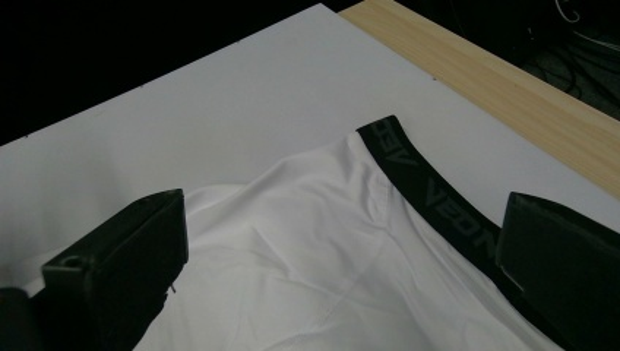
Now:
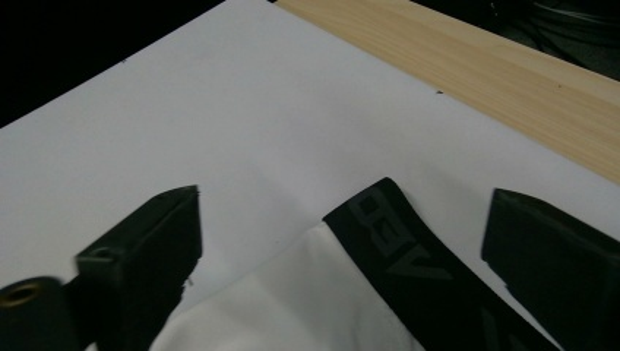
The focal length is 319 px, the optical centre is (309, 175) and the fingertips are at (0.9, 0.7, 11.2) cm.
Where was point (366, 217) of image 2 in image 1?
[378, 132]
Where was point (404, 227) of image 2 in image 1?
[398, 140]
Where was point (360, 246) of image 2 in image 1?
[373, 145]
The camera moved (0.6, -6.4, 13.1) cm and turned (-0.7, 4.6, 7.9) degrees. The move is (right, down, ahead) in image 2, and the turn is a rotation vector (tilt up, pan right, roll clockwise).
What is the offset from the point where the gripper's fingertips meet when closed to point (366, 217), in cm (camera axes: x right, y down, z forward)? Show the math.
Same point in image 1: (378, 132)
Lens distortion: small
With the camera's turn undone = (378, 132) rotated by (0.7, -4.6, -7.9) degrees = (345, 121)
Shift in y = 121 - 217 = -96 px
Pixels from centre = 121 - 175 = -54 px
Depth = (focal length × move down - pixels from centre × move ahead) / shift = (319 × (-6.4) - (-54) × 13.1) / (-96) = (-2041.6 - (-707.4)) / (-96) = -1334.2 / (-96) = 13.9 cm
Right of the camera = (x - centre x) × depth / focal length = (366 - 309) × 13.9 / 319 = 2.5 cm
Down from the camera = (y - centre y) × depth / focal length = (217 - 175) × 13.9 / 319 = 1.8 cm
Offset = (right, down, depth) - fingertips = (2.5, 1.8, 13.9) - (0.9, 0.7, 11.2) = (1.6, 1.1, 2.7) cm
Between the fingers? no
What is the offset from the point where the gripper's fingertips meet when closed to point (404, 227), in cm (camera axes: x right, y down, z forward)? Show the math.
Same point in image 1: (398, 140)
Lens distortion: small
With the camera's turn undone = (398, 140) rotated by (0.7, -4.6, -7.9) degrees = (365, 127)
Shift in y = 127 - 227 = -100 px
Pixels from centre = 127 - 175 = -48 px
Depth = (focal length × move down - pixels from centre × move ahead) / shift = (319 × (-6.4) - (-48) × 13.1) / (-100) = (-2041.6 - (-628.8)) / (-100) = -1412.8 / (-100) = 14.1 cm
Right of the camera = (x - centre x) × depth / focal length = (404 - 309) × 14.1 / 319 = 4.2 cm
Down from the camera = (y - centre y) × depth / focal length = (227 - 175) × 14.1 / 319 = 2.3 cm
Offset = (right, down, depth) - fingertips = (4.2, 2.3, 14.1) - (0.9, 0.7, 11.2) = (3.3, 1.6, 2.9) cm
Between the fingers? no
